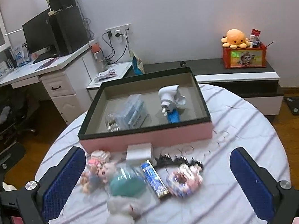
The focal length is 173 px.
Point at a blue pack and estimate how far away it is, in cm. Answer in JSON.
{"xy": [154, 177], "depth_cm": 27.8}
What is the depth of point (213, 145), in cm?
32.1
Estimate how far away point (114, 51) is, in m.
1.515
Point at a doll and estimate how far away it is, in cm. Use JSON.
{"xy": [95, 171], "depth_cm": 28.0}
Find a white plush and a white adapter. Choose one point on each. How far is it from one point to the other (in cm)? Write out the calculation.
White plush: at (122, 218), depth ≈ 19.7 cm
White adapter: at (138, 152), depth ≈ 32.6 cm
Gap across the image ≈ 6.6 cm
Depth gap = 32.6 - 19.7 = 12.9 cm
Total distance = √(gap across the image² + depth gap²) = √(6.6² + 12.9²) = 14.5 cm
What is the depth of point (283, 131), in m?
1.060
